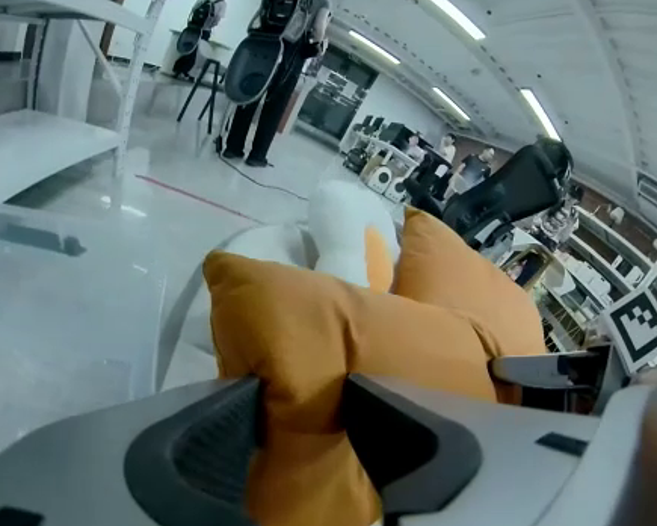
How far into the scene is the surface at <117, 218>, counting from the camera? Roughly 55.2 cm.
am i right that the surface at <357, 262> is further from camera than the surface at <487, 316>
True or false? False.
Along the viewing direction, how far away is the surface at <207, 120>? Roughly 212.6 cm.
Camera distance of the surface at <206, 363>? I'd say 18.9 cm.
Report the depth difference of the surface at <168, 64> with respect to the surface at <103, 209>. My estimate is 194.8 cm.
